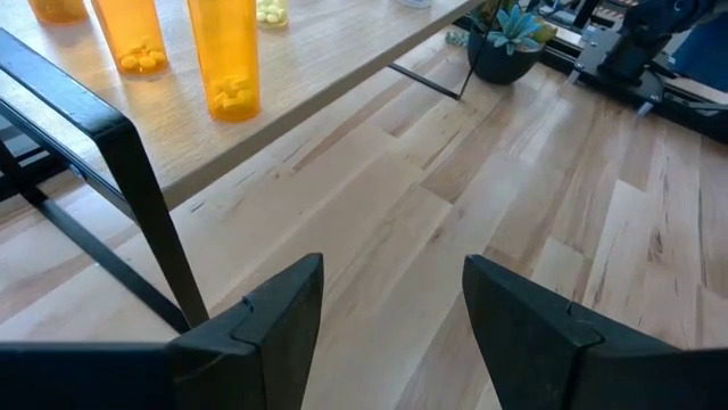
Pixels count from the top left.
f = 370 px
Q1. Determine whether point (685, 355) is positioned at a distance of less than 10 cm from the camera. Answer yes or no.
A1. Yes

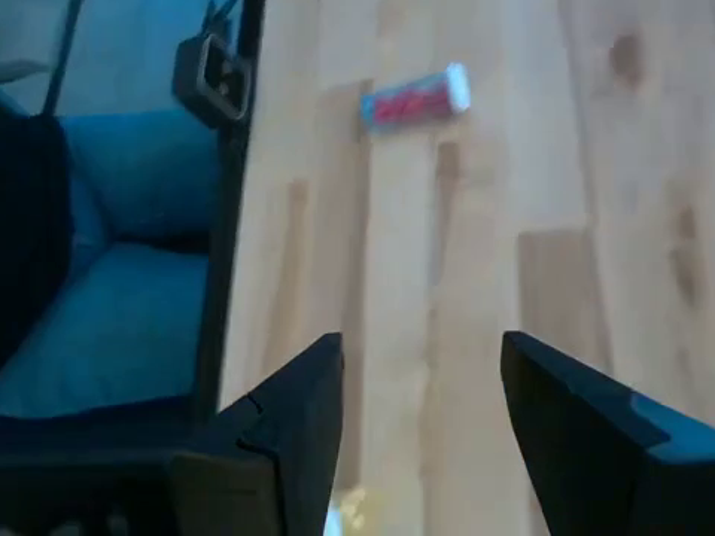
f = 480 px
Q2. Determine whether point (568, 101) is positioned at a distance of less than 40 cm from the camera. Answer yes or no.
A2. Yes

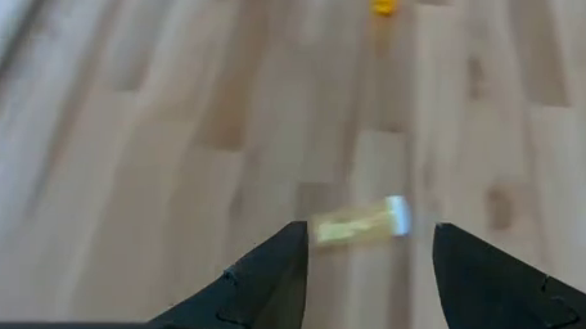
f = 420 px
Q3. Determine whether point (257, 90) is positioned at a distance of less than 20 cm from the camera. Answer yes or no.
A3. No

